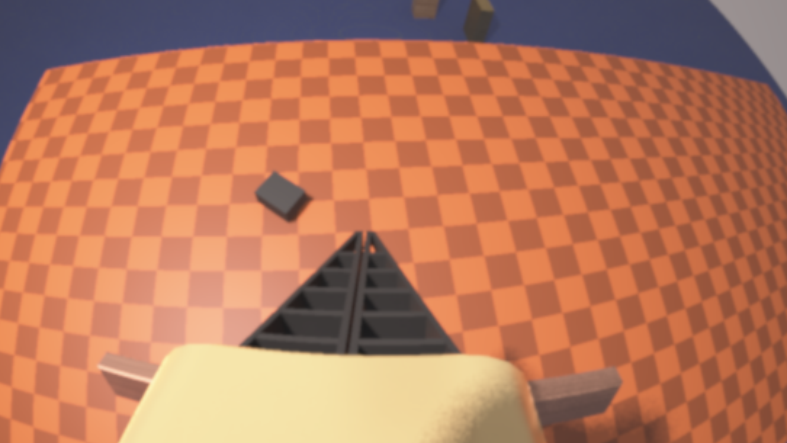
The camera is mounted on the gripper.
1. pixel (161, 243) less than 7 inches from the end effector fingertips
No.
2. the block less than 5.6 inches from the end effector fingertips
No.
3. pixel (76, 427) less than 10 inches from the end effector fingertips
No.
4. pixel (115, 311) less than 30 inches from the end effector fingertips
Yes.
